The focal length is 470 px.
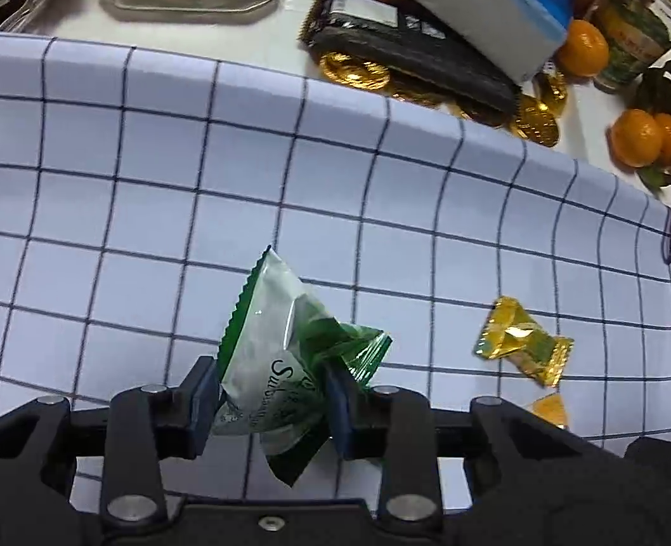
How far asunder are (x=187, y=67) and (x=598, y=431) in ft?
0.98

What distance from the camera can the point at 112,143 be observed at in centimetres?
20.4

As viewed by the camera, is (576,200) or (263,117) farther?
(576,200)

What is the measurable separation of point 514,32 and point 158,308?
9.75 inches

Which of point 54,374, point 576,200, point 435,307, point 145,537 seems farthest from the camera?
point 576,200

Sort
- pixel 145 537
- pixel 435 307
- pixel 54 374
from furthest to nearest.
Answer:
pixel 435 307 > pixel 54 374 > pixel 145 537

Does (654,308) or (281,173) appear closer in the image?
(281,173)

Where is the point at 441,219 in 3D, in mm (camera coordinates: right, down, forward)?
(58, -29, 252)

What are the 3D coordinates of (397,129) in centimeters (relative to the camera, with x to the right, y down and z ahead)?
(3.2, -7.0, 22.3)

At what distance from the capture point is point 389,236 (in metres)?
0.24

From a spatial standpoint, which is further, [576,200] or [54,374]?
[576,200]

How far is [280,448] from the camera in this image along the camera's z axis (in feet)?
0.50

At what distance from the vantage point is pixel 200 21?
0.26 metres

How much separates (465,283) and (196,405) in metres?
0.18

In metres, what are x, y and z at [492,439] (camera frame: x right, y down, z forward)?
(0.030, 0.031, 0.081)

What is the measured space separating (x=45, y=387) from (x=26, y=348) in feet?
0.07

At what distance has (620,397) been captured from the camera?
254 mm

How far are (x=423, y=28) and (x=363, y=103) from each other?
0.314 ft

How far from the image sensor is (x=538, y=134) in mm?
281

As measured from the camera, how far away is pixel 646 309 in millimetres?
279

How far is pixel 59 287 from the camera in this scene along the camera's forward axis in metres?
0.20

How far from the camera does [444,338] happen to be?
0.24 m

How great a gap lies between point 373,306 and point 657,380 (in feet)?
0.71
